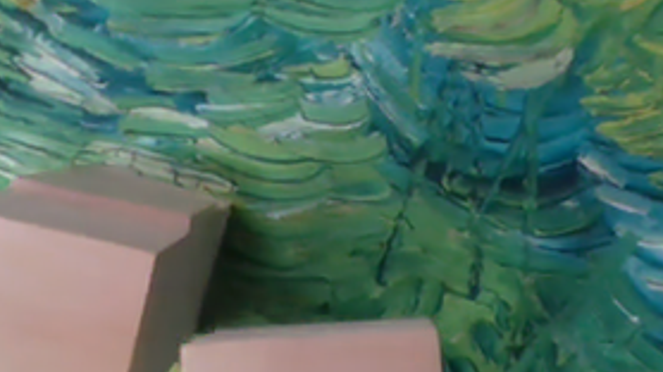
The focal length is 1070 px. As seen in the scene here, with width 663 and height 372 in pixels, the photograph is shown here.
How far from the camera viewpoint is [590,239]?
0.442 meters

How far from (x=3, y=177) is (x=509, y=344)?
221 millimetres

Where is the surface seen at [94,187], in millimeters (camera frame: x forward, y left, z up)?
(375, 82, 0)

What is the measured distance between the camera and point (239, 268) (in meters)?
0.450

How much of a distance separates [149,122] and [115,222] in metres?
0.139

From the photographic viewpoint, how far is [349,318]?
17.64 inches

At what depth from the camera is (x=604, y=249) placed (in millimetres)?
443

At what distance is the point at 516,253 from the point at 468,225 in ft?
0.074

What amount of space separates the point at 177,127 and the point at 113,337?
17.8 cm

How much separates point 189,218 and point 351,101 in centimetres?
11.8

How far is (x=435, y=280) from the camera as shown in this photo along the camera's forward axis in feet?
1.469

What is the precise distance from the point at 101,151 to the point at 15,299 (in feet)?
0.569

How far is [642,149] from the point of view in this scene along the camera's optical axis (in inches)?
17.32

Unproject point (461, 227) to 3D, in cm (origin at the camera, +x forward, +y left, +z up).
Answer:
(44.6, -5.4, -1.7)

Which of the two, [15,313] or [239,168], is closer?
[15,313]

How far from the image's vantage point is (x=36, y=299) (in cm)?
28.1

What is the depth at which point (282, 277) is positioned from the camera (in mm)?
449

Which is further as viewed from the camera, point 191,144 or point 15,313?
point 191,144

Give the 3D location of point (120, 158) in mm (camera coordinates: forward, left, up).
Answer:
(449, 88, 11)

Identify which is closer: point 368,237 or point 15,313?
point 15,313

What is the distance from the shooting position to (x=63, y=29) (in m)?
0.446
